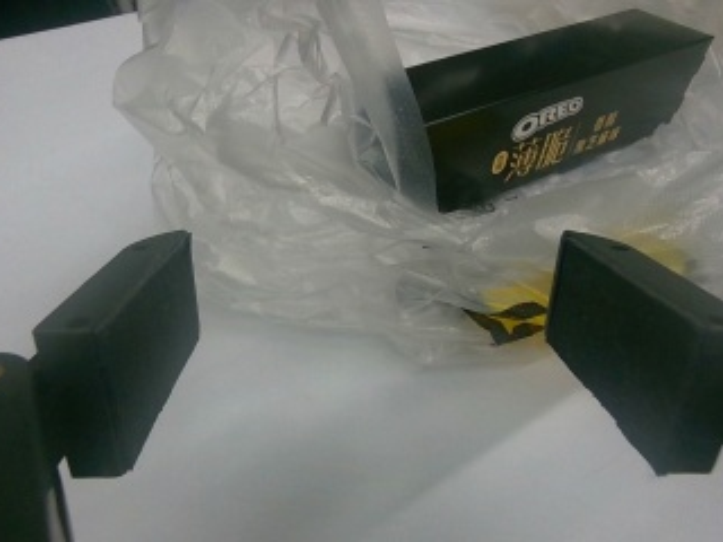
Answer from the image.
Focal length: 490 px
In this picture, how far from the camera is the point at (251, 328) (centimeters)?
The camera is 20 centimeters from the point at (251, 328).
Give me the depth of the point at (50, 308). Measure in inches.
It's about 8 inches away.
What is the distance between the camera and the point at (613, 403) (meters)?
I'd estimate 0.09 meters.
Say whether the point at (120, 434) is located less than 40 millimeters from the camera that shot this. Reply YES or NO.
NO
